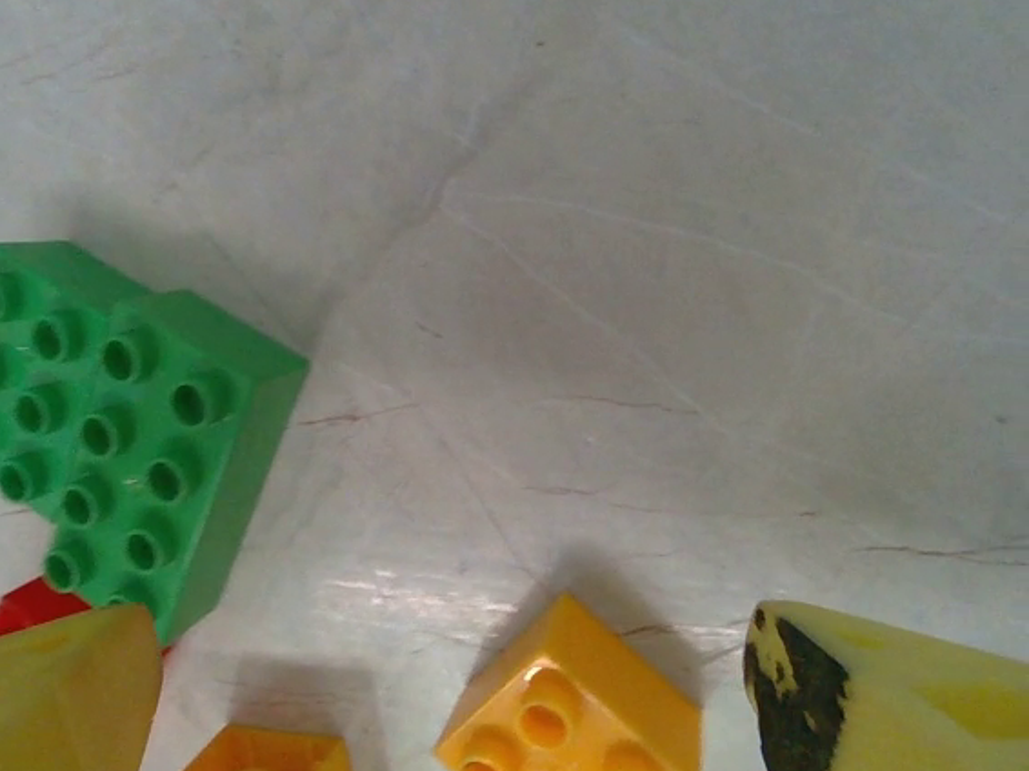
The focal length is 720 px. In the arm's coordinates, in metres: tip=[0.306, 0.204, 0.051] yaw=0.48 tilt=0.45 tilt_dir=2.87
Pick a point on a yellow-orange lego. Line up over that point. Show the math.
Yellow-orange lego: at (251, 768)
Where the gripper would land: (520, 532)
Gap right in the picture ≈ -0.055 m
Gap up in the picture ≈ -0.056 m
Picture right, in the arm's axes = (cos(yaw), sin(yaw)) = (cos(0.48), sin(0.48)) = (0.887, 0.462)
Picture up, in the arm's axes = (-sin(yaw), cos(yaw)) = (-0.462, 0.887)
Move = gap right × picture right + gap up × picture up = -0.055 × (0.887, 0.462) + (-0.056) × (-0.462, 0.887) = (-0.023, -0.075) m
New position = tip + move = (0.306, 0.204) + (-0.023, -0.075) = (0.283, 0.129) m
Distance to move = √((-0.023)² + (-0.075)²) = 0.078 m
Lined up before the move (within 0.02 m)? 0.078 ≥ 0.02, so no
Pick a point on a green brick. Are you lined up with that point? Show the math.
Green brick: at (40, 297)
Where the gripper would land: (520, 532)
Gap right in the picture ≈ -0.087 m
Gap up in the picture ≈ 0.043 m
Picture right, in the arm's axes = (cos(yaw), sin(yaw)) = (cos(0.48), sin(0.48)) = (0.887, 0.462)
Picture up, in the arm's axes = (-sin(yaw), cos(yaw)) = (-0.462, 0.887)
Move = gap right × picture right + gap up × picture up = -0.087 × (0.887, 0.462) + 0.043 × (-0.462, 0.887) = (-0.097, -0.002) m
New position = tip + move = (0.306, 0.204) + (-0.097, -0.002) = (0.209, 0.202) m
Distance to move = √((-0.097)² + (-0.002)²) = 0.097 m
Lined up (within 0.02 m)? 0.097 ≥ 0.02, so no
